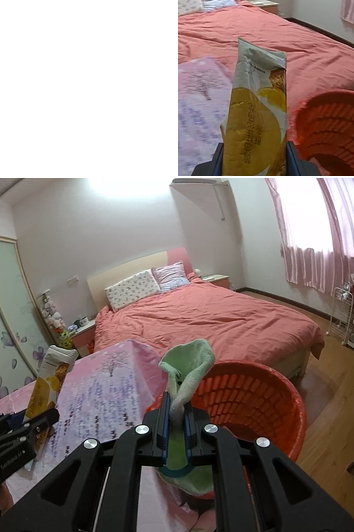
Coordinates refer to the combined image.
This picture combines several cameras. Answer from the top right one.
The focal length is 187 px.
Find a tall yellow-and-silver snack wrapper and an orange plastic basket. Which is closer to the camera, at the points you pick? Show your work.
Tall yellow-and-silver snack wrapper: pixel (257, 124), depth ≈ 10.7 cm
Orange plastic basket: pixel (352, 145), depth ≈ 46.1 cm
Comparison: 10.7 < 46.1
Answer: tall yellow-and-silver snack wrapper
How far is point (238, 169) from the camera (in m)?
0.093
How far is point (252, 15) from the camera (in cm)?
172.2
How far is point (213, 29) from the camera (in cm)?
145.4
